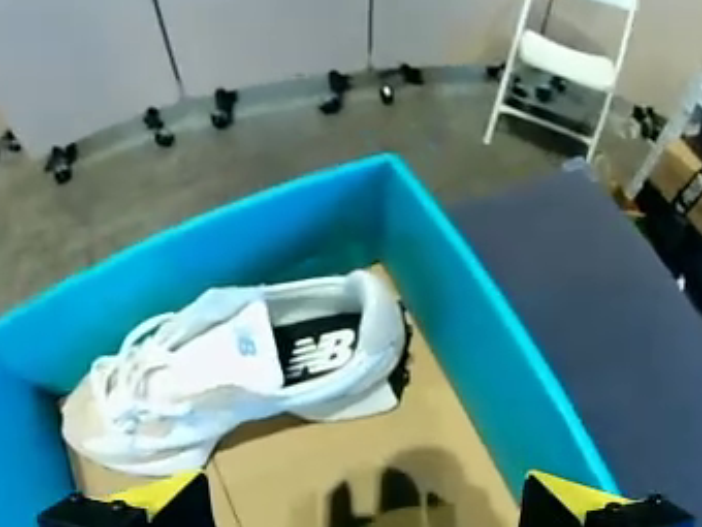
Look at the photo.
**Question:** Which is the closer of the two, point (x=601, y=478) or point (x=366, y=98)?
**Answer:** point (x=601, y=478)

**Question:** Which is the closer of the two, point (x=288, y=17) or point (x=267, y=362)?
**Answer:** point (x=267, y=362)

**Question:** Which is the closer of the two, point (x=409, y=91) or point (x=391, y=174)?
**Answer:** point (x=391, y=174)

**Question:** How distant is point (x=409, y=91) from point (x=267, y=362)? Answer in centimeters. Just the number.
**Answer:** 190.7

**Question:** How far away from the viewer does point (x=232, y=207) sit? Answer in centimeters. Just the number.
**Answer:** 28.9

